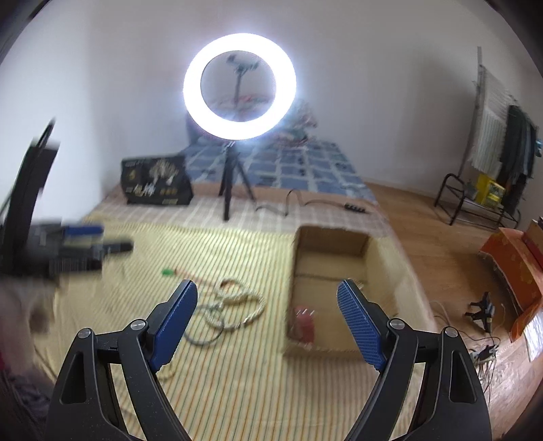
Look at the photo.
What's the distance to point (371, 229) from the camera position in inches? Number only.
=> 21.2
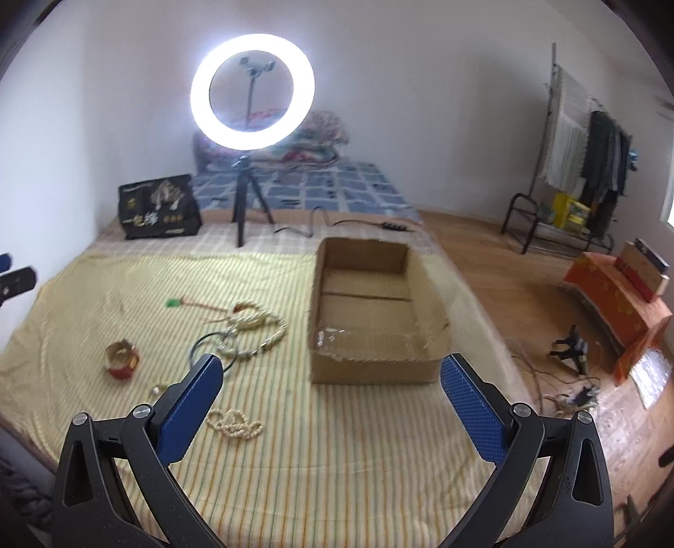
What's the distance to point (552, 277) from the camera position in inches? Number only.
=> 49.0
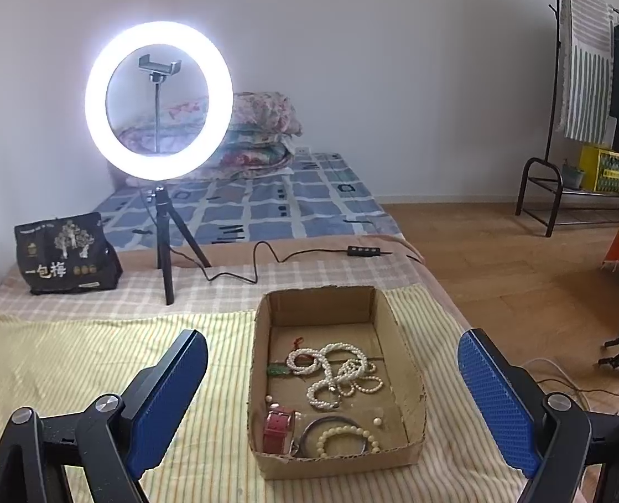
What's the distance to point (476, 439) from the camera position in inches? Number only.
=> 12.2
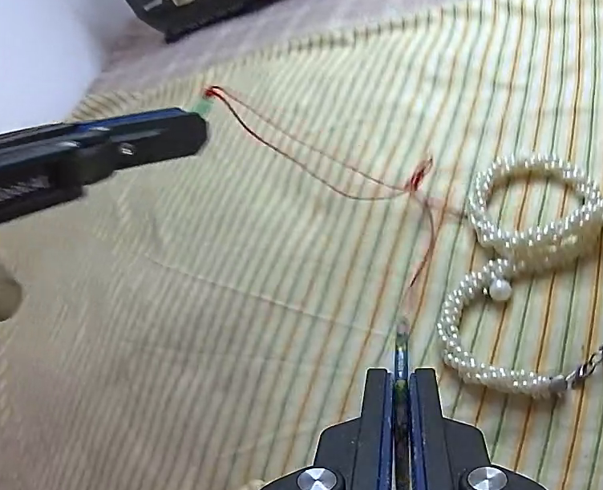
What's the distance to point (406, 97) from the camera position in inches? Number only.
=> 10.7
